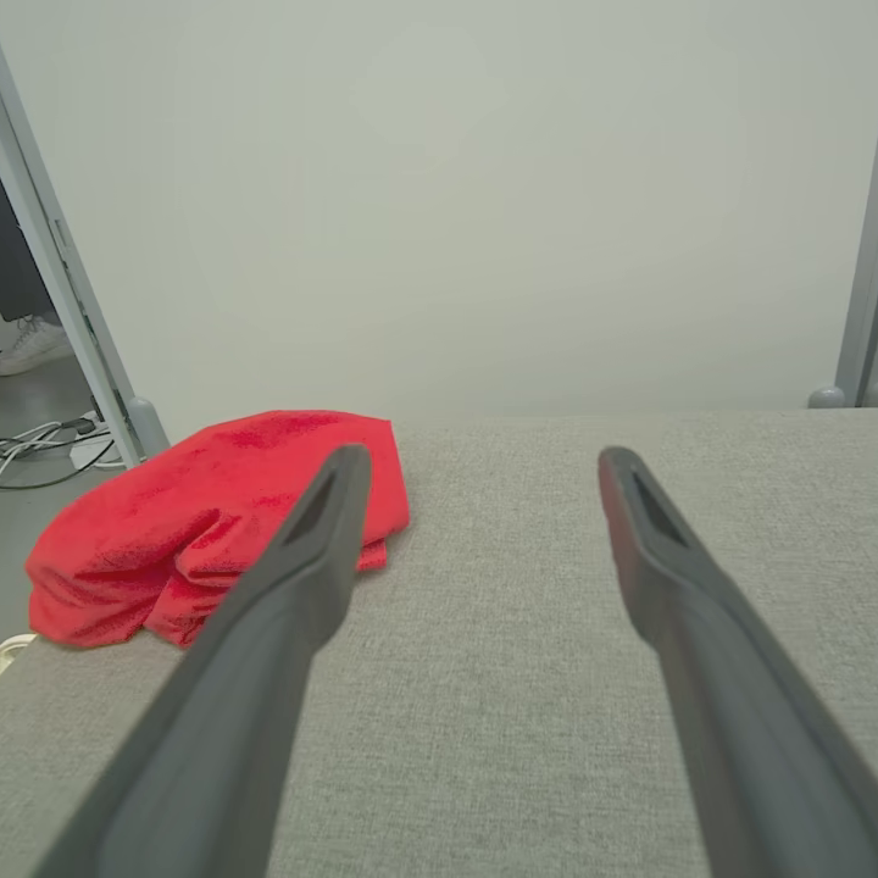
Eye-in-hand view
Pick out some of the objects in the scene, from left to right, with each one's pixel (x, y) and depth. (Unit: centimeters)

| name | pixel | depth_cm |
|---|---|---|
| white power strip | [103, 450] | 125.0 |
| red cloth | [159, 545] | 29.1 |

